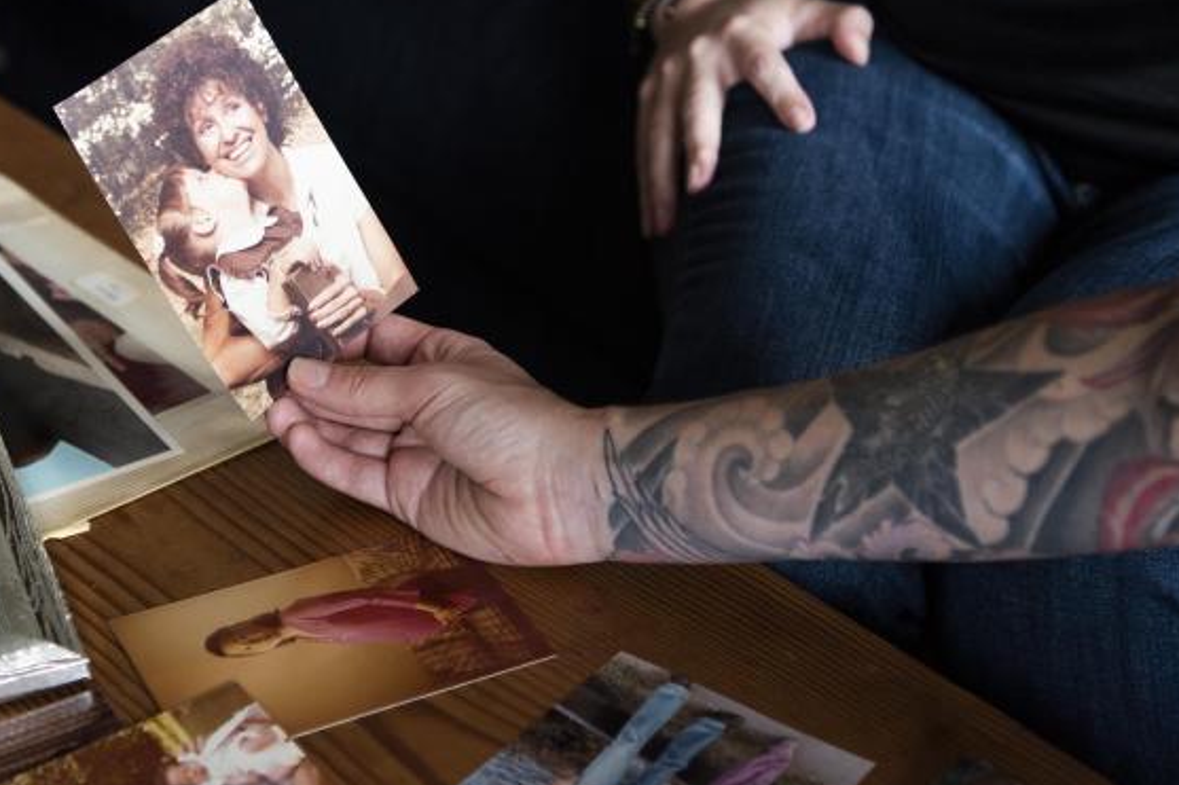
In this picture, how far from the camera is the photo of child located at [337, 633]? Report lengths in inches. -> 39.6
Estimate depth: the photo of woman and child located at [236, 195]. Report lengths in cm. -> 106.0
